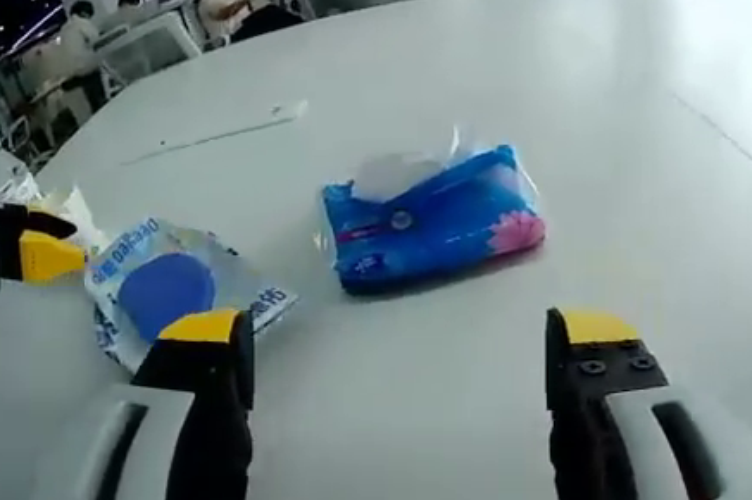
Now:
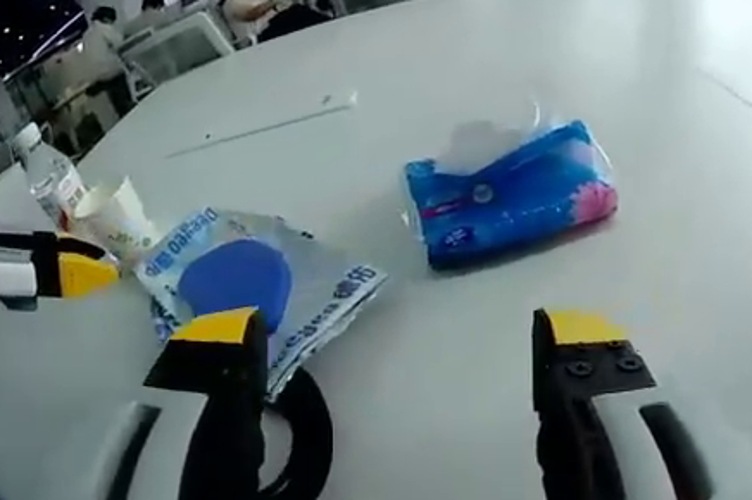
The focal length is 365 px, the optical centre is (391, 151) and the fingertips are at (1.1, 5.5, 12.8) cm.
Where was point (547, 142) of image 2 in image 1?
[471, 167]
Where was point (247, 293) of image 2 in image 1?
[173, 307]
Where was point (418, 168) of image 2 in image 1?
[335, 191]
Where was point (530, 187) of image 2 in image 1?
[453, 213]
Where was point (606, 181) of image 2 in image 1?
[533, 210]
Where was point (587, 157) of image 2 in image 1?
[514, 184]
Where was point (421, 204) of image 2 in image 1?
[337, 228]
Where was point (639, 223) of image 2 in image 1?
[572, 253]
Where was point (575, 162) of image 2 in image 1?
[502, 189]
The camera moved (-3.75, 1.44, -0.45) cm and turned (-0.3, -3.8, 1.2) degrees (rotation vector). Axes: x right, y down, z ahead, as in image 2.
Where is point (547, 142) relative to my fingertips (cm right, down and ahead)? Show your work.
Match in image 1: (471, 167)
Lens distortion: too large to triangulate
Depth: about 23.0 cm
Right of the camera: about 10.5 cm
Down from the camera: about -0.7 cm
From the fingertips = (right, down, depth) - fingertips = (10.5, -0.7, 23.0) - (1.1, 5.5, 12.8) = (9.4, -6.2, 10.2) cm
Would the fingertips close on that exact spot? no
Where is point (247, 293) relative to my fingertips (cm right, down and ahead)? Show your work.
Match in image 1: (173, 307)
Lens distortion: too large to triangulate
Depth: about 21.2 cm
Right of the camera: about -9.4 cm
Down from the camera: about 9.3 cm
From the fingertips = (right, down, depth) - fingertips = (-9.4, 9.3, 21.2) - (1.1, 5.5, 12.8) = (-10.5, 3.8, 8.4) cm
Would the fingertips close on that exact spot? no
